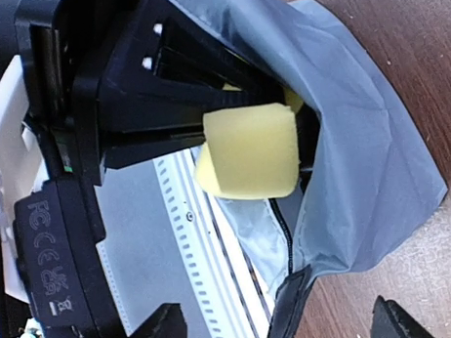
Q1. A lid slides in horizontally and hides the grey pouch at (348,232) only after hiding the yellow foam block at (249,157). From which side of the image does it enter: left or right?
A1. Left

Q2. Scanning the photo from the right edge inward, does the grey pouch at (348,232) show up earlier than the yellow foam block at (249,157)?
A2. Yes

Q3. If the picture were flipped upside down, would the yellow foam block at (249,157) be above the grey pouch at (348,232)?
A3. No

